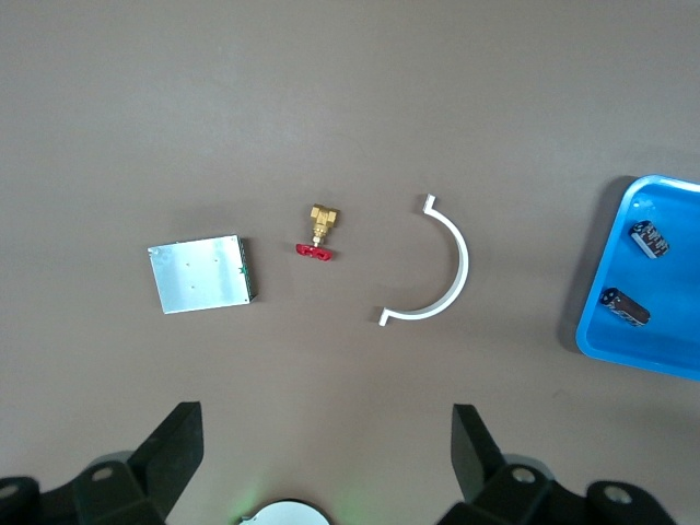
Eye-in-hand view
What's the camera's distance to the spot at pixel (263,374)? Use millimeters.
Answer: 663
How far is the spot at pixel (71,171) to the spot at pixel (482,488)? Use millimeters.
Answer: 695
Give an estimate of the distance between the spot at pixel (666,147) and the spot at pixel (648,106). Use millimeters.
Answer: 61
